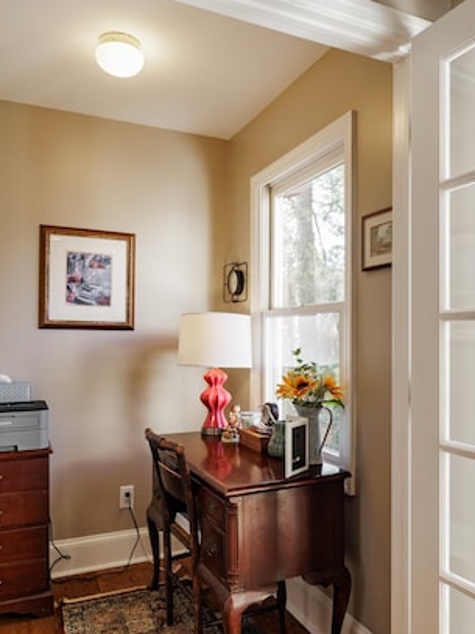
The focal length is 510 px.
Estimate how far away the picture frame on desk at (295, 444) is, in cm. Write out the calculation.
Edges: (296, 417), (296, 475)
Physical size ≈ 22.0 cm
Apparent size = 475 - 417 = 58 px
Depth = focal length · physical size / apparent size = 510 · 22.0 / 58 = 193.4 cm
